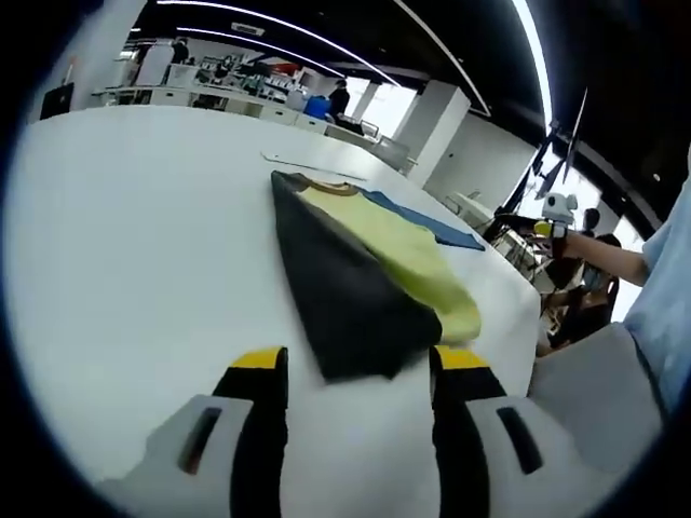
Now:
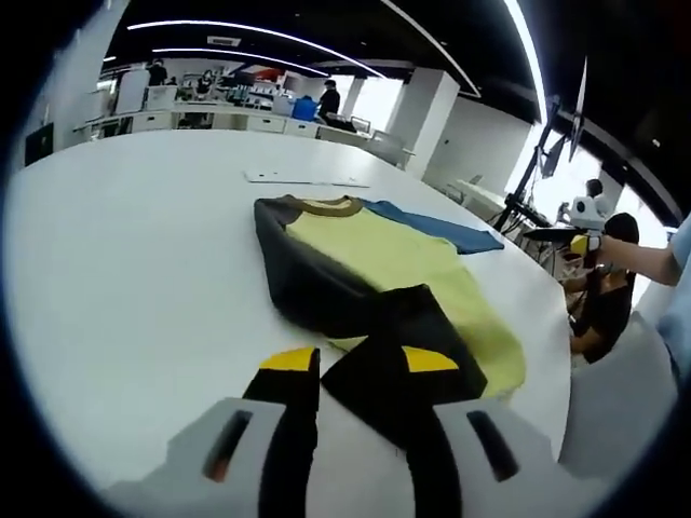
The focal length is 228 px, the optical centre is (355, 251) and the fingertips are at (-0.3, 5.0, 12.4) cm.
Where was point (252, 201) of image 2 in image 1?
[268, 173]
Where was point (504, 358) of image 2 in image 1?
[460, 311]
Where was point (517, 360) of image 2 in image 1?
[472, 315]
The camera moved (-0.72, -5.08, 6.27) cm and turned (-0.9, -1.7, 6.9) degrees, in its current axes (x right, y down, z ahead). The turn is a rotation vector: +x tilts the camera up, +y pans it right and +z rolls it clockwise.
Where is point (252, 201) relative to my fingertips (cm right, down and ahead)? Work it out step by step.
Same point in image 1: (268, 173)
Lens distortion: too large to triangulate
Depth by eye: about 29.4 cm
Right of the camera: about -14.7 cm
Down from the camera: about -7.2 cm
From the fingertips = (right, down, depth) - fingertips = (-14.7, -7.2, 29.4) - (-0.3, 5.0, 12.4) = (-14.4, -12.2, 17.0) cm
Is that point where the fingertips would close? no
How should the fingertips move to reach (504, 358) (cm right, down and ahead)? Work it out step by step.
Same point in image 1: (460, 311)
Lens distortion: too large to triangulate
Depth by eye: about 15.9 cm
Right of the camera: about 13.7 cm
Down from the camera: about 9.8 cm
From the fingertips = (right, down, depth) - fingertips = (13.7, 9.8, 15.9) - (-0.3, 5.0, 12.4) = (14.0, 4.8, 3.5) cm
Is that point where the fingertips would close? no
